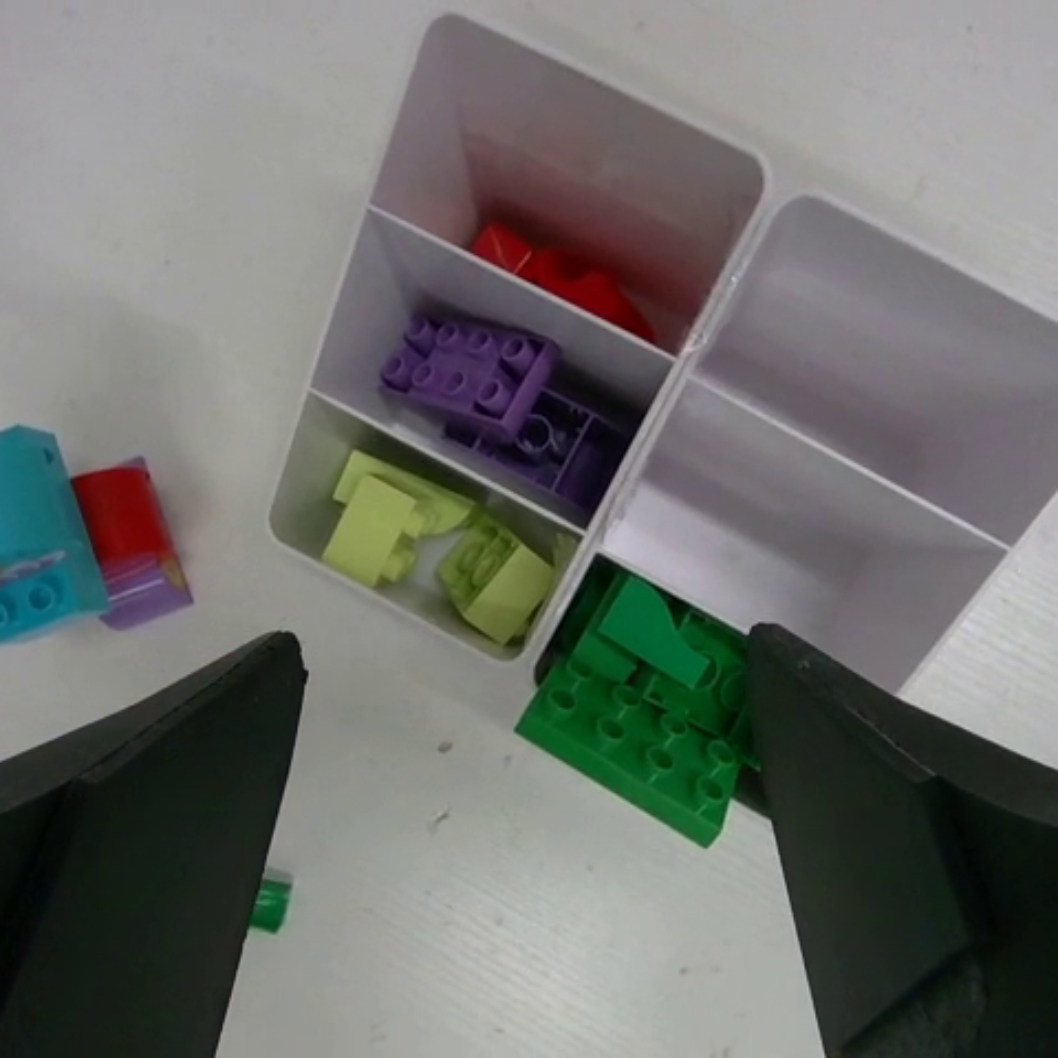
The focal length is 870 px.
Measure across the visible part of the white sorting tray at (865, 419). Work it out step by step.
Actual size ≈ 19.2 cm
Opposite edges: (345, 274), (985, 582)
Apparent size = √((985 − 345)² + (582 − 274)²) = 710 px
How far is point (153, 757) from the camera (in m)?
0.094
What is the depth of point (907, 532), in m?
0.253
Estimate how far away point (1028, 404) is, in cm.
23.4
